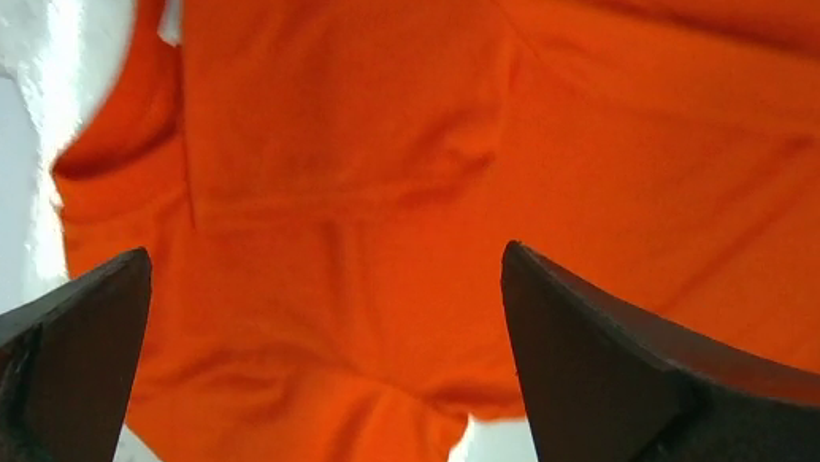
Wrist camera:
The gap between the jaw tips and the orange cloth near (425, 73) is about 17.5 cm.
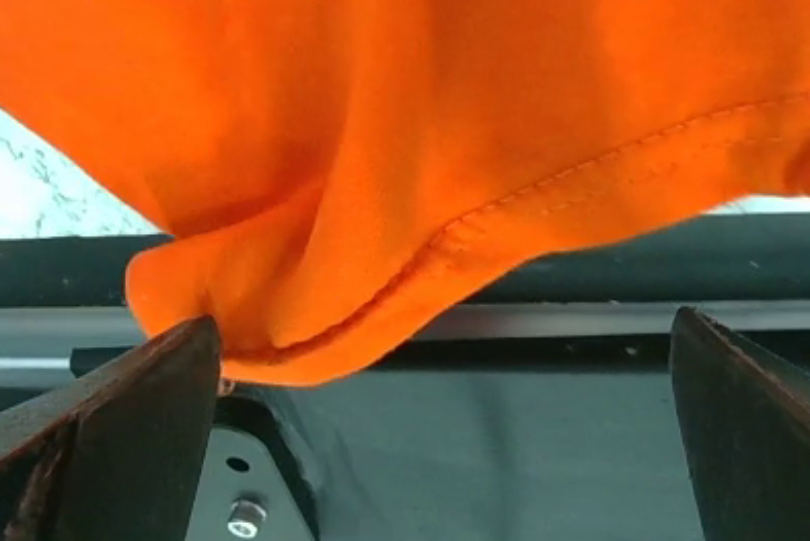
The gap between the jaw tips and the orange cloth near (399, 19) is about 5.9 cm.
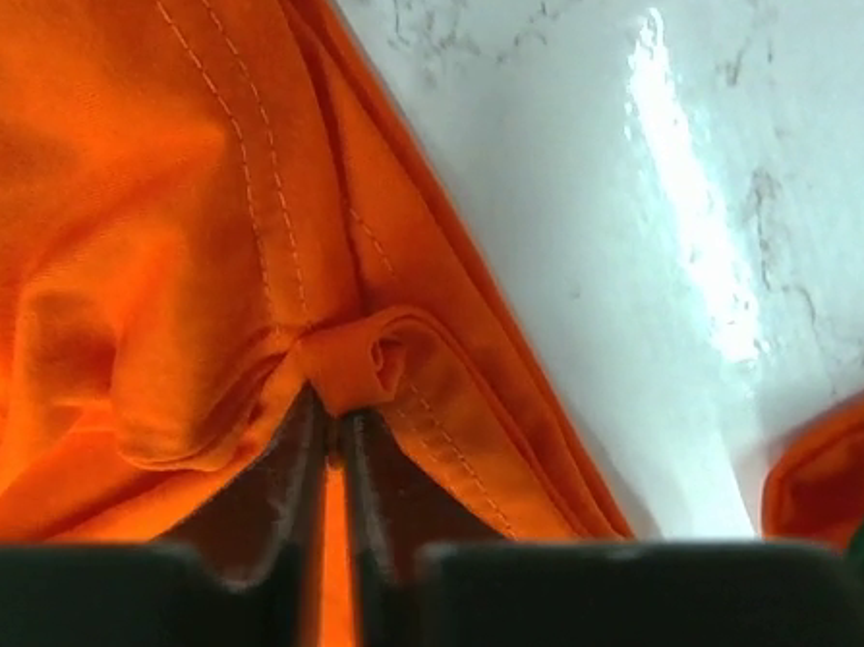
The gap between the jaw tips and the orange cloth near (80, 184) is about 6.4 cm.
